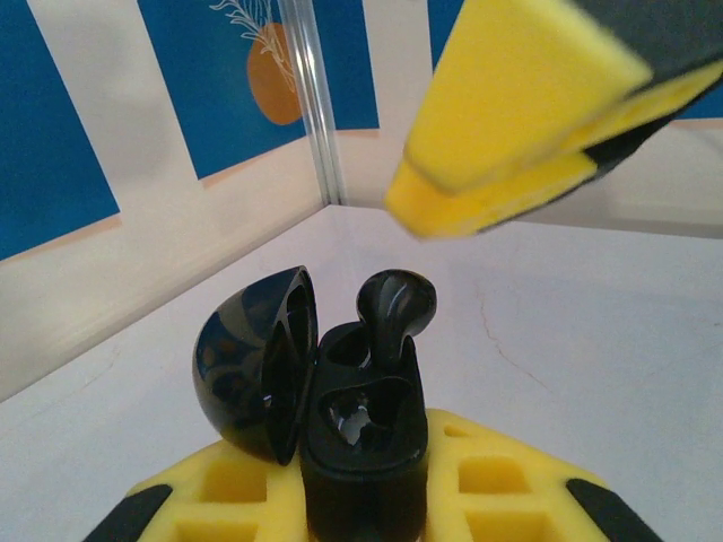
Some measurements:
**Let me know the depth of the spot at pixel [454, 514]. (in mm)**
56mm

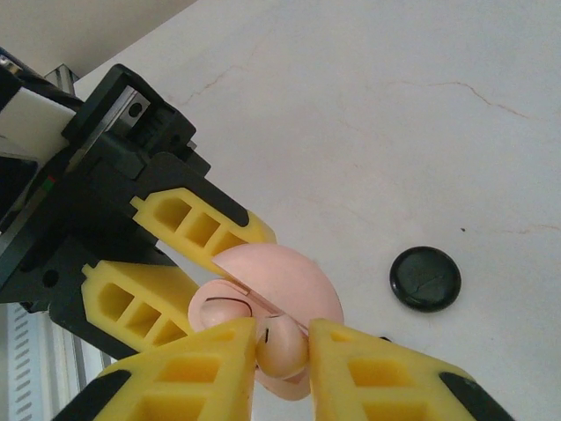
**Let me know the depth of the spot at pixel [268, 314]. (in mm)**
101mm

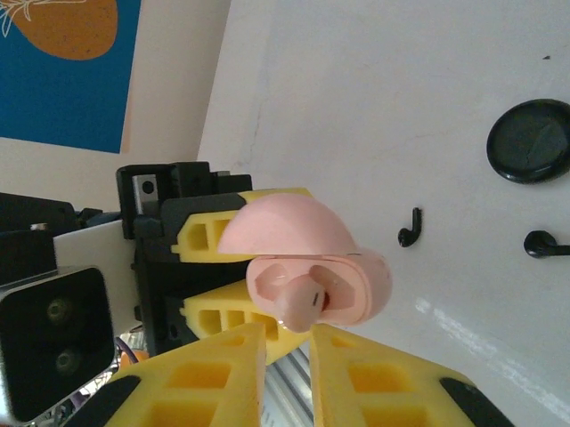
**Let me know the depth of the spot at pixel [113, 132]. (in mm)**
642mm

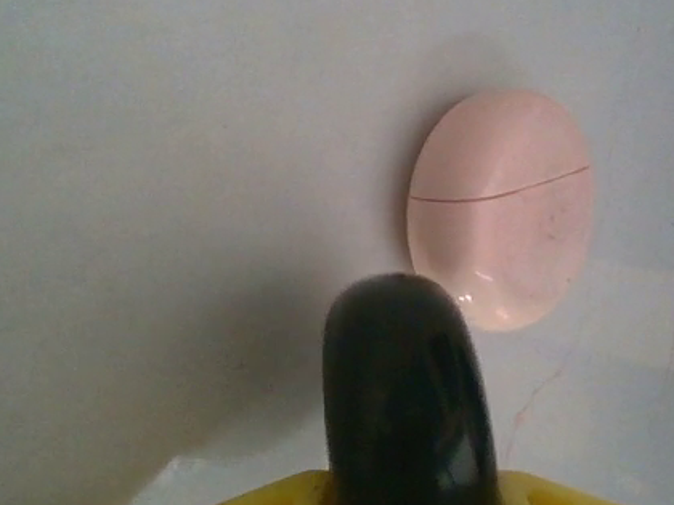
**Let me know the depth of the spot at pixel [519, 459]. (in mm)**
169mm

